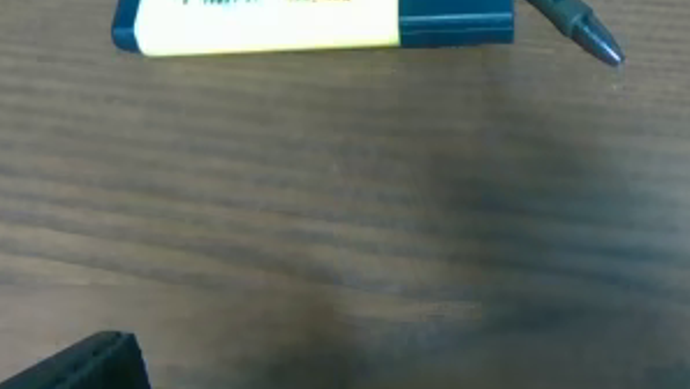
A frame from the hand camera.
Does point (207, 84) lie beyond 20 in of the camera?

no

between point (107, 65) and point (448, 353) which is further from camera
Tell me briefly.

Point (107, 65) is further away.

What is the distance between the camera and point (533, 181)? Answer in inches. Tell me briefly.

The depth is 7.9 in.

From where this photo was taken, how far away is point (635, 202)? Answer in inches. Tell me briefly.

Point (635, 202) sits about 7.6 in away.

